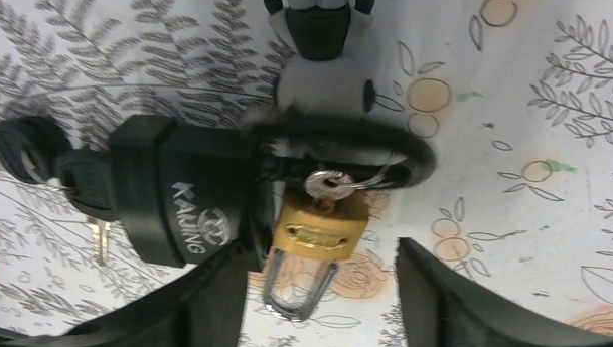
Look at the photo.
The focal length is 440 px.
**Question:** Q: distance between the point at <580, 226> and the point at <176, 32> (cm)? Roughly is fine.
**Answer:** 15

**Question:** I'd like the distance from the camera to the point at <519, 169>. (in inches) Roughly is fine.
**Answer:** 5

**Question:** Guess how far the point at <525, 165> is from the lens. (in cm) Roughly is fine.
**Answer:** 14

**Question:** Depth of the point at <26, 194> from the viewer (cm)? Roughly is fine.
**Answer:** 20

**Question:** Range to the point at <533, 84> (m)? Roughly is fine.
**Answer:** 0.12

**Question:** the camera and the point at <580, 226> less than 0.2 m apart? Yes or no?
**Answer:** Yes.

